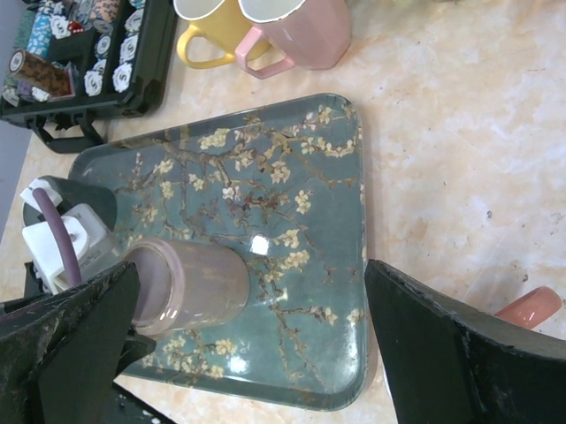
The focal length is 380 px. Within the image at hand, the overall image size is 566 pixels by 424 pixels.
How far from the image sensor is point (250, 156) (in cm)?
43.9

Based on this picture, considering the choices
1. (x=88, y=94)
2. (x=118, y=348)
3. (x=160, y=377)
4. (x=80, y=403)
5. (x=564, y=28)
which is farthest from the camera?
(x=88, y=94)

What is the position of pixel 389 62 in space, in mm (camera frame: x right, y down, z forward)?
(107, -151, 392)

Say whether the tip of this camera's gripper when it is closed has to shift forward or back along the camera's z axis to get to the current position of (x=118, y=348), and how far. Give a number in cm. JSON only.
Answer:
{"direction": "back", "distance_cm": 2.5}

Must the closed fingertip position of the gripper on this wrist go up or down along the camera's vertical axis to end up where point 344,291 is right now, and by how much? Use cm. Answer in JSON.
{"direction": "down", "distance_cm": 5.4}

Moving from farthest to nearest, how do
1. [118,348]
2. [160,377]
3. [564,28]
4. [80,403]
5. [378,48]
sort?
[160,377], [378,48], [564,28], [118,348], [80,403]

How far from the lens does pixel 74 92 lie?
0.535m

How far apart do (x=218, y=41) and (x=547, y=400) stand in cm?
43.2

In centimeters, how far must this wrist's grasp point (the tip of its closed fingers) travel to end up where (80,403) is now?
7.2

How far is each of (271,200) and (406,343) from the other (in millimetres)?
313

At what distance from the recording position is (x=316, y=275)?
381 mm

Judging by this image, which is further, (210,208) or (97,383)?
(210,208)

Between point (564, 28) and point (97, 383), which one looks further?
point (564, 28)

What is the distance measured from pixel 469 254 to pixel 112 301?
0.985 ft

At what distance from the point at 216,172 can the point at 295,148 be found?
0.342 feet

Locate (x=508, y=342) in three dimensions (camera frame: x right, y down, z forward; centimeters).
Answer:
(4.3, 2.5, 7.5)

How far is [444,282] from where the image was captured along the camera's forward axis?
0.336 metres

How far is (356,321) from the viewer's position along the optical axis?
1.171ft

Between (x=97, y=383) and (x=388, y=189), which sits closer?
(x=97, y=383)

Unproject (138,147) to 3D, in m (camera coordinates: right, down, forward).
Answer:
(-0.203, -0.090, 0.524)

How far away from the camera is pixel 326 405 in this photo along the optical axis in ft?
1.129

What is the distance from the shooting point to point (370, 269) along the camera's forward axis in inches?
5.77

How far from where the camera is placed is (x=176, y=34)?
53.5cm

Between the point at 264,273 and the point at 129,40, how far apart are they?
1.213 feet

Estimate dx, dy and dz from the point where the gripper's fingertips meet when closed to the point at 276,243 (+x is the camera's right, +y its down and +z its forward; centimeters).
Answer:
(0.5, 1.2, 25.6)

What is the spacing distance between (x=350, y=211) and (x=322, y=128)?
0.314 ft

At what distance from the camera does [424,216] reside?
352 millimetres
